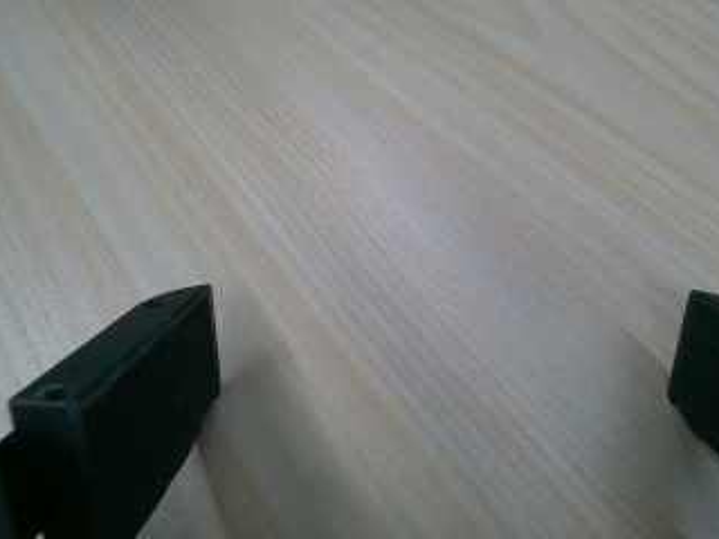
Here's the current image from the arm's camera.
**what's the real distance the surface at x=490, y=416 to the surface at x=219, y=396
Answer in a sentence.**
The distance is about 5.5 cm.

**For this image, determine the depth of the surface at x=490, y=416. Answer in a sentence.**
It's roughly 9.5 cm from the lens.

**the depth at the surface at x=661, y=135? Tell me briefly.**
12.4 cm or so.

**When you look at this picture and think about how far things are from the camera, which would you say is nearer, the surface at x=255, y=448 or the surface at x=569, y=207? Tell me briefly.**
Going with the surface at x=255, y=448.

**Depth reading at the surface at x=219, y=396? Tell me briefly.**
Estimated at 10.1 cm.

